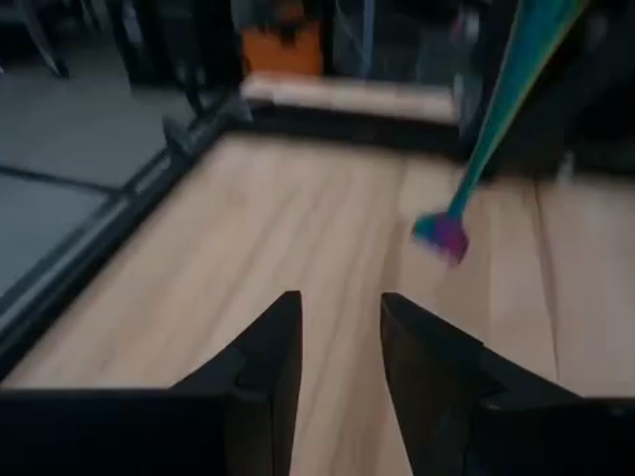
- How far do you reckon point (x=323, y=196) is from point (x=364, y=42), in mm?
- 2599 millimetres
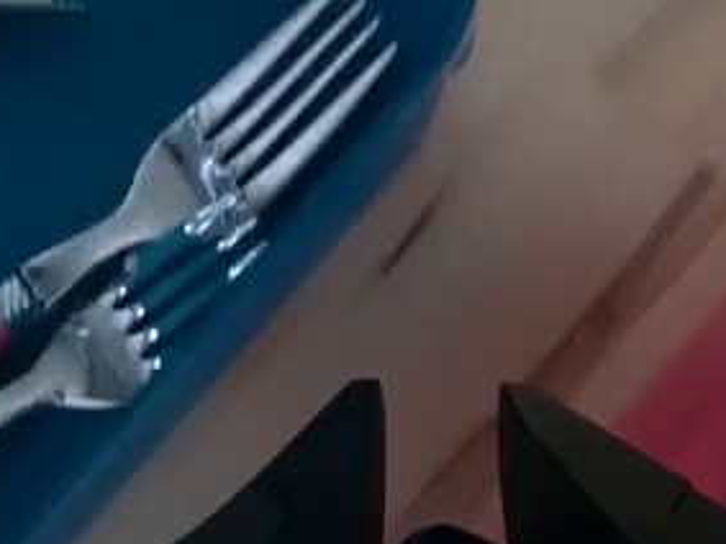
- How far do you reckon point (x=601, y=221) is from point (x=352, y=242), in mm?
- 52 millimetres
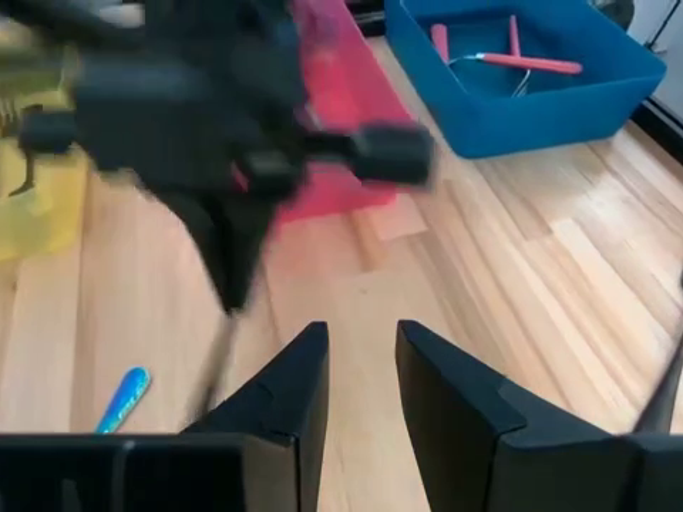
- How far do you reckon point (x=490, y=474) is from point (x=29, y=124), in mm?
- 223 millimetres
